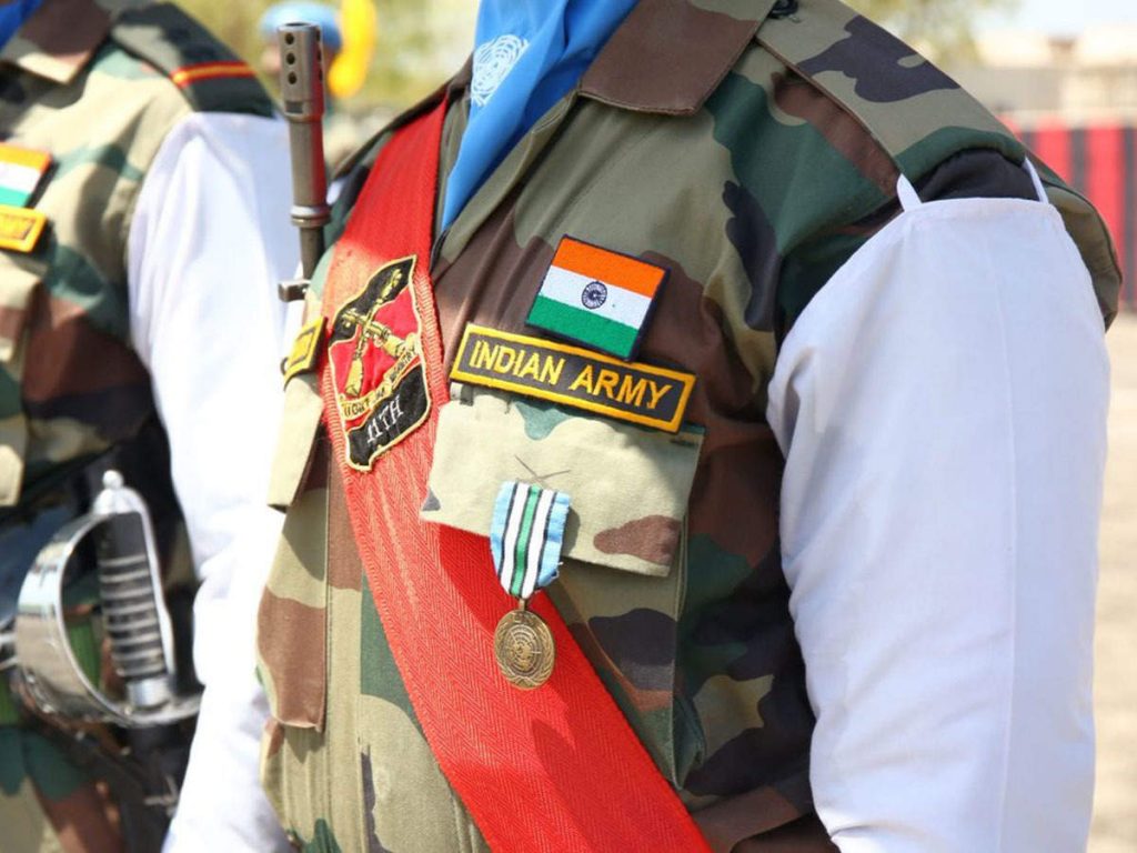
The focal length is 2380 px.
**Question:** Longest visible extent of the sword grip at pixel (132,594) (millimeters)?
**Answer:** 149 millimeters

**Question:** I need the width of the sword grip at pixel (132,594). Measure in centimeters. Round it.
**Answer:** 4 centimeters

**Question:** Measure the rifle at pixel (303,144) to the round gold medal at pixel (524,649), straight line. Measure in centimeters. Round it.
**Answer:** 38 centimeters

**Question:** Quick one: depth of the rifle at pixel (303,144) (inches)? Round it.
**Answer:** 54 inches

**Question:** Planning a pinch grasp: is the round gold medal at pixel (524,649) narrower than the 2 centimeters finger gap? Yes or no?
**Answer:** no

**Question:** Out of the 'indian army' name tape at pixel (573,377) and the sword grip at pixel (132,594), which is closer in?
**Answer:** the 'indian army' name tape

